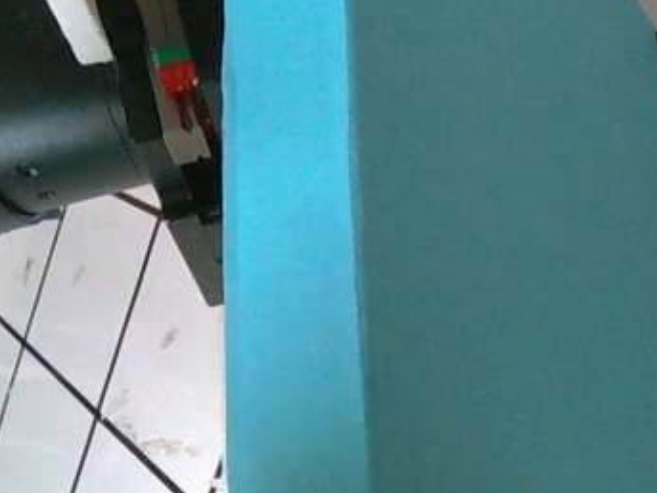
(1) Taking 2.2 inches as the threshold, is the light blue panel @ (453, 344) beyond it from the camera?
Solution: yes
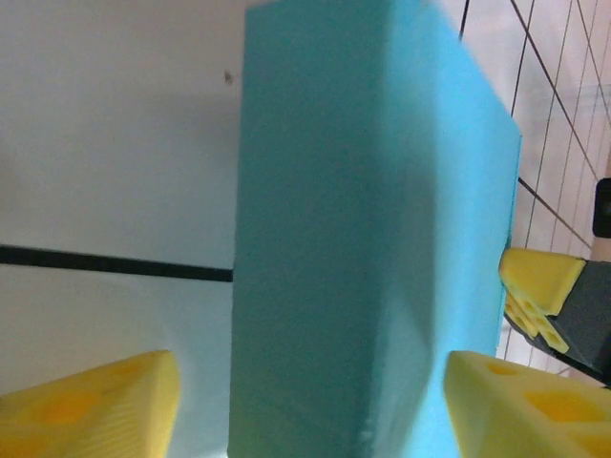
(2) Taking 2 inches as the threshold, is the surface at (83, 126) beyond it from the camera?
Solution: yes
